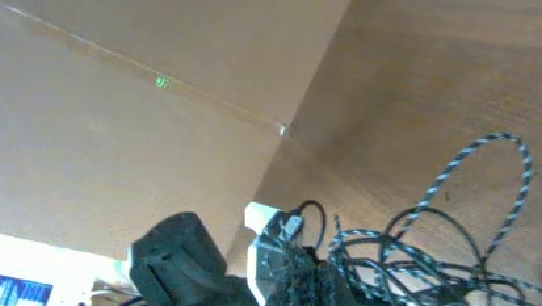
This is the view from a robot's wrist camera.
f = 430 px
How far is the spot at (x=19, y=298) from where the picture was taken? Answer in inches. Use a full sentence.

The camera is separated from the spot at (x=19, y=298) by 93.4 in.

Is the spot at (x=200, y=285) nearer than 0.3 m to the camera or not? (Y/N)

N

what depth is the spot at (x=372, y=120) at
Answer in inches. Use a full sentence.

The camera sees the spot at (x=372, y=120) at a depth of 27.8 in.

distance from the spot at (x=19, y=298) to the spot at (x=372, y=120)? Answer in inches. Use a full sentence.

In the real scene, the spot at (x=19, y=298) and the spot at (x=372, y=120) are separated by 92.7 in, point to point.

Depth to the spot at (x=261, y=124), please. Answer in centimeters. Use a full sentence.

The spot at (x=261, y=124) has a depth from the camera of 97.5 cm.

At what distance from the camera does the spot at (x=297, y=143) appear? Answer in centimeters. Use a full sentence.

The estimated depth of the spot at (x=297, y=143) from the camera is 91.9 cm.

